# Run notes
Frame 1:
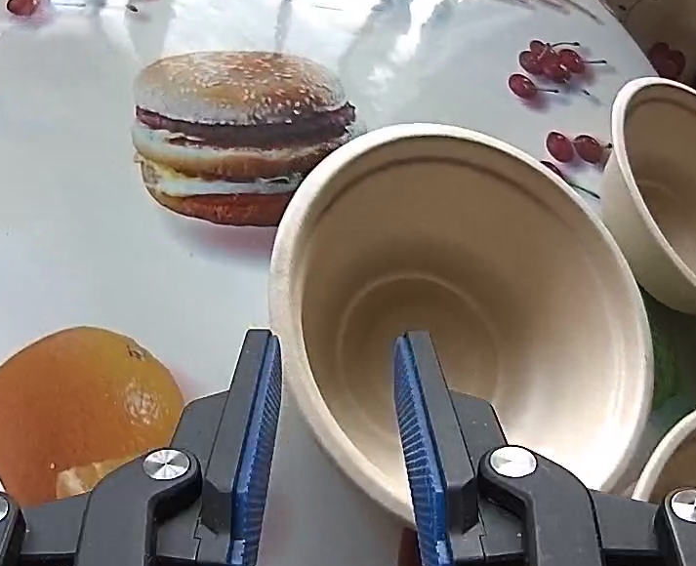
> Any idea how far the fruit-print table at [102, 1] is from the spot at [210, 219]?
Around 11.5 centimetres
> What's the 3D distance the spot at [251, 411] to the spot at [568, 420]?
Around 13.4 centimetres
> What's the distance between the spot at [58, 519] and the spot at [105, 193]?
Around 14.0 centimetres
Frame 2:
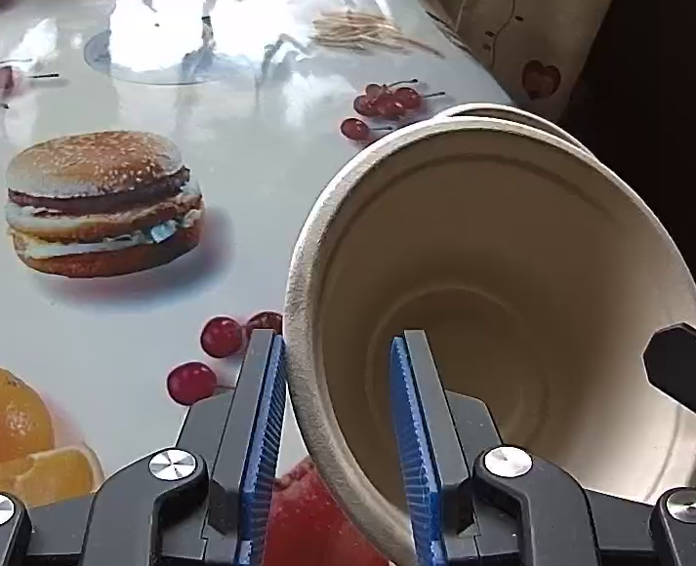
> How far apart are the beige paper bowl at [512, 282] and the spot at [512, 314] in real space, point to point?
Around 1.1 centimetres
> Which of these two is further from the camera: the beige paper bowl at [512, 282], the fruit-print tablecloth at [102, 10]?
The fruit-print tablecloth
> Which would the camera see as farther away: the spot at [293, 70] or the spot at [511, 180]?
The spot at [293, 70]
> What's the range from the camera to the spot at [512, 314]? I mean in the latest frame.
Around 19.6 centimetres
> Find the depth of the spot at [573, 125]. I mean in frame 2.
Around 77.0 centimetres
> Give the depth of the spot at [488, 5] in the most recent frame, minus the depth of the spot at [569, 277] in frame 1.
33.4 centimetres
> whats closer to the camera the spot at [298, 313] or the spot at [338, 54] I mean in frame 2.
The spot at [298, 313]
